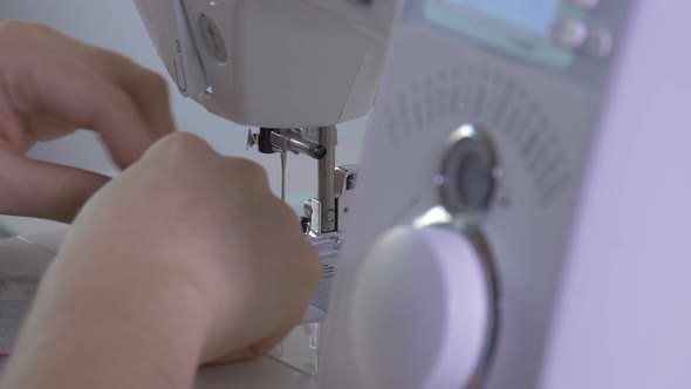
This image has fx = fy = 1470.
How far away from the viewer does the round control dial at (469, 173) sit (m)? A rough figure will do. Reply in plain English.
Measured from the camera, the round control dial at (469, 173) is 0.31 metres away.

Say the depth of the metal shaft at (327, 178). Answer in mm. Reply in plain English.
Looking through the camera, the metal shaft at (327, 178) is about 610 millimetres away.

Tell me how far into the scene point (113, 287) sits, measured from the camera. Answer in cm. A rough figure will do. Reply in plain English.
Measured from the camera, point (113, 287) is 33 centimetres away.

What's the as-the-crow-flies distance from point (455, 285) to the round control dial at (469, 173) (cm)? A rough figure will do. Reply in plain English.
In the real scene, point (455, 285) and the round control dial at (469, 173) are separated by 3 centimetres, point to point.

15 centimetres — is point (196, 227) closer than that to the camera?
No.

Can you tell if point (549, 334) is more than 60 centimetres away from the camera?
No.

